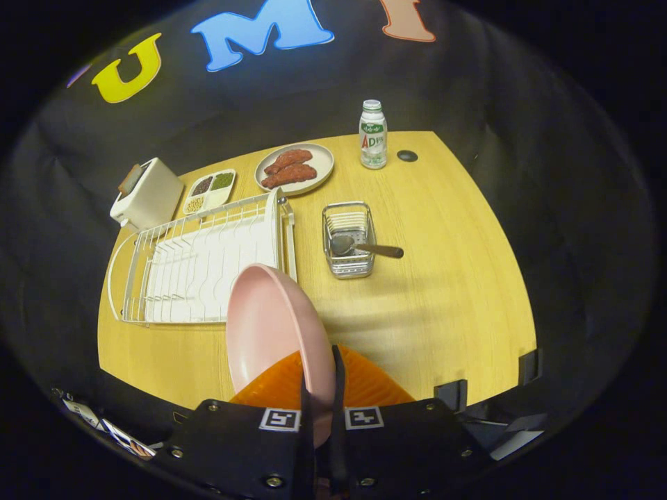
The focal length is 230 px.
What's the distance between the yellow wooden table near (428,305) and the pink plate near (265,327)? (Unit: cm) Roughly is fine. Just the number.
26

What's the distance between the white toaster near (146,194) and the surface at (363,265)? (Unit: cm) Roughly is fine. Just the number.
56

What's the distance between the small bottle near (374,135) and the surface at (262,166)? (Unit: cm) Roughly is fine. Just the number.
30

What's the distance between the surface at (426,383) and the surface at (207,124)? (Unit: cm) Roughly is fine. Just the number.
88

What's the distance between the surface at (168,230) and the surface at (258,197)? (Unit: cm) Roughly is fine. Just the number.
33

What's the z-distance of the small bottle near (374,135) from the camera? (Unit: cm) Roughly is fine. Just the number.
40

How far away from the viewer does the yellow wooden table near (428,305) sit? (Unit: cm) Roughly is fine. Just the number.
33

